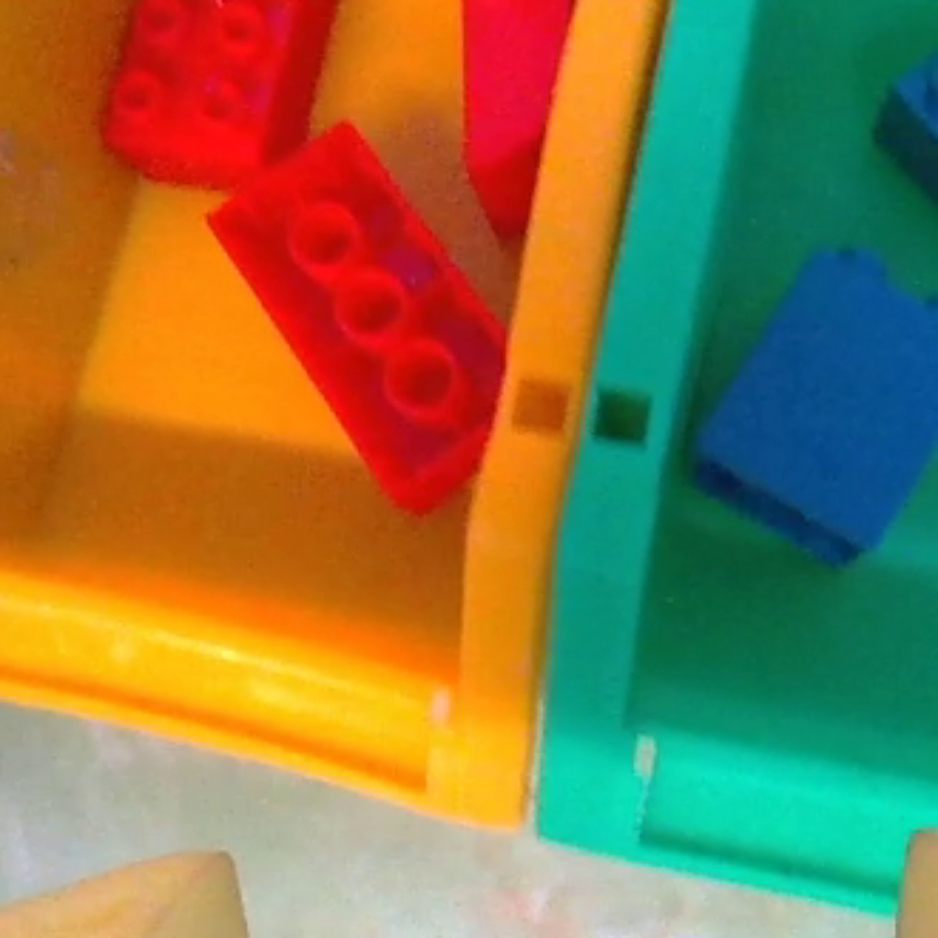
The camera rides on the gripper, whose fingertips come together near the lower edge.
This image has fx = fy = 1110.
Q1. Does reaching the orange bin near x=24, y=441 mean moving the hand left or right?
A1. I'd say left.

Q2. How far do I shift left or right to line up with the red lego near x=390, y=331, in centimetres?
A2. Best guess: 2.9cm left.

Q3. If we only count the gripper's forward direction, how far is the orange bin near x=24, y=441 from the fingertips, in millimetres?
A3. Around 120mm forward.

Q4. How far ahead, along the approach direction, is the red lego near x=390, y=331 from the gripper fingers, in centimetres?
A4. The red lego near x=390, y=331: 11.4cm.

